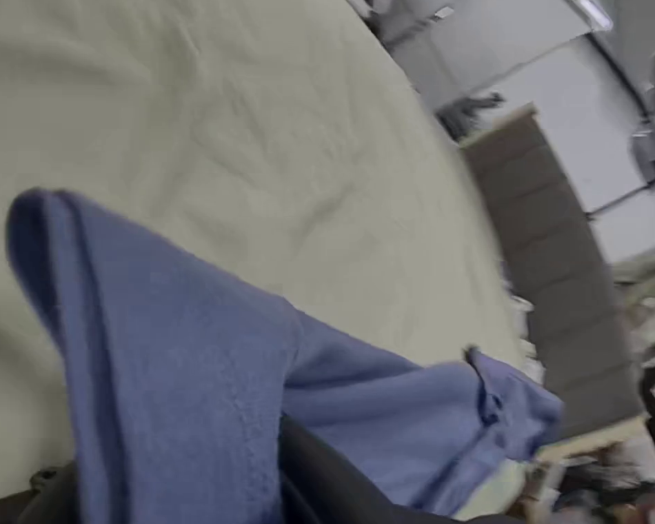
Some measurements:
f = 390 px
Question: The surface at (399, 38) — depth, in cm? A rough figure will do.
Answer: Approximately 337 cm.

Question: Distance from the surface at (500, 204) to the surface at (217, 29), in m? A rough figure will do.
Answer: It's about 1.34 m.

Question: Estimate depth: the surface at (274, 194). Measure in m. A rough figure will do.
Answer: The surface at (274, 194) sits about 0.23 m away.

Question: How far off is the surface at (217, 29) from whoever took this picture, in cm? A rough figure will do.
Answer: It's 24 cm away.

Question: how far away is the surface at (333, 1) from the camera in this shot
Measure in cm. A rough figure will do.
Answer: Depth: 71 cm.

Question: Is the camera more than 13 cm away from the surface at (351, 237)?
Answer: yes

